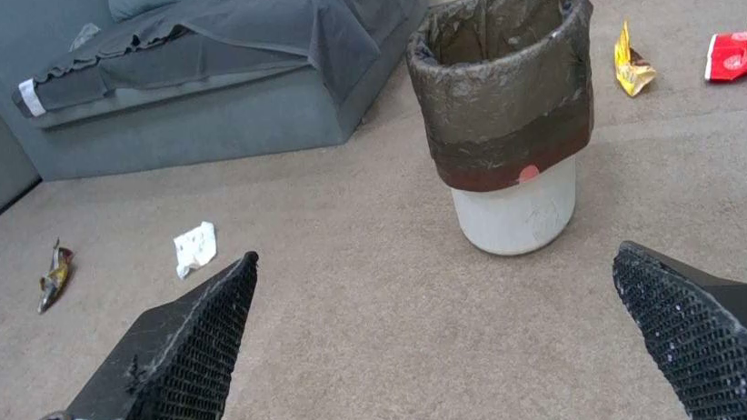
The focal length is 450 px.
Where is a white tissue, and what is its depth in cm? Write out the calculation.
Location: (195, 247)
Edge pixels: (176, 260), (215, 237)
Span in the image = √((215 − 176)² + (260 − 237)²) = 45 px
True span ≈ 9.4 cm
Distance = focal length × true span / span in the image = 450 × 9.4 / 45 = 94.0 cm
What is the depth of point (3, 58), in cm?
141.5
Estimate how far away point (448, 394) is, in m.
0.555
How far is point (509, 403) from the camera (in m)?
0.527
